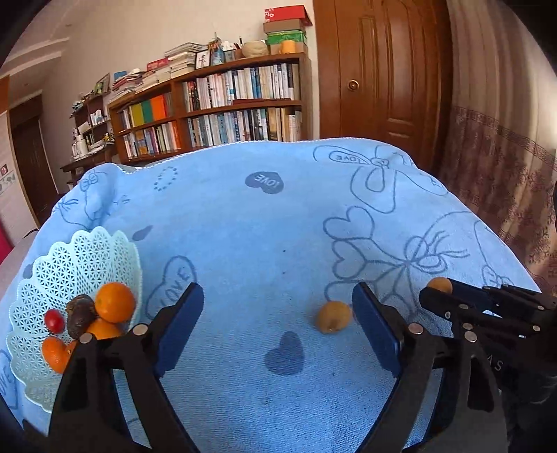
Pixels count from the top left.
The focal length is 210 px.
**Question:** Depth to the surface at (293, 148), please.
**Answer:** Roughly 0.453 m.

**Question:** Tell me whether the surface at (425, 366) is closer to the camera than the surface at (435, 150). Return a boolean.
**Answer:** True

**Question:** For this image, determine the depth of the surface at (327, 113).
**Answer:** I'd estimate 1.146 m.

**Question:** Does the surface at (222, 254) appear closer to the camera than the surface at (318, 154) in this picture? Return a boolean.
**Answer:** True

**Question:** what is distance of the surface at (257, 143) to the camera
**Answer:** 0.460 m or so.

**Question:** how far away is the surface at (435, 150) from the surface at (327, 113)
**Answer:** Best guess: 0.737 m.

